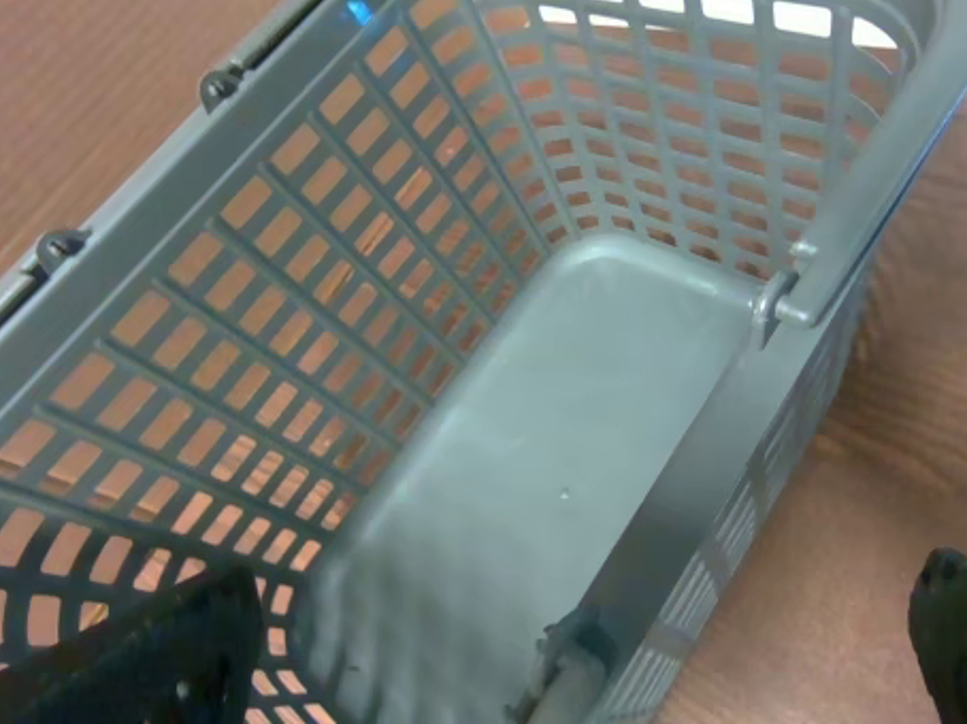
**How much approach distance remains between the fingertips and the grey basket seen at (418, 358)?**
Close to 34.5 cm.

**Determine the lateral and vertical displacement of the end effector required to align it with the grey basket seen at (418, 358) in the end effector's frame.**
Move 11.2 cm left and 14.4 cm down.

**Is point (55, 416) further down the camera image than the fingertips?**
No.

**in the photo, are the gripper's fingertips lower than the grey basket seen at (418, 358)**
Yes.

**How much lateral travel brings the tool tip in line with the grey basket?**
Roughly 11.2 cm left for the grey basket.

